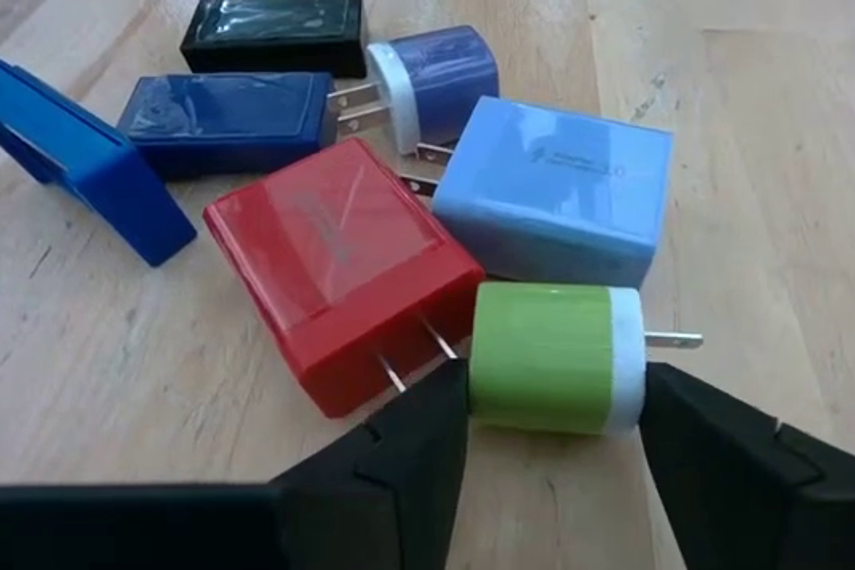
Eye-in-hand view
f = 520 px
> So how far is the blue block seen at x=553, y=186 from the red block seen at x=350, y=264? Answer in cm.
Around 5.1 centimetres
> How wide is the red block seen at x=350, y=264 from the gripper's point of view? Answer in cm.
Around 4.3 centimetres
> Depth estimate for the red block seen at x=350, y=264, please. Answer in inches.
Around 4.4 inches
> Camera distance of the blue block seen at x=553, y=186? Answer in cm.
Around 12.6 centimetres
